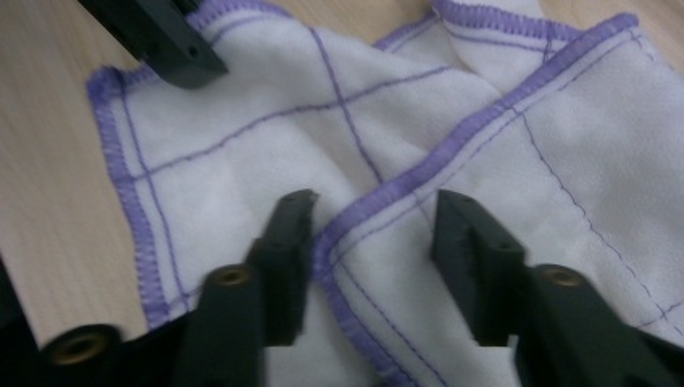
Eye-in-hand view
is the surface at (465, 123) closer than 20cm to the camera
yes

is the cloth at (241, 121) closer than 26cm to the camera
yes

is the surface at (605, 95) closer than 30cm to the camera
yes

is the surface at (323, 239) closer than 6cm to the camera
no

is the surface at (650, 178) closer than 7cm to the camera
no

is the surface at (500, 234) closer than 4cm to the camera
no

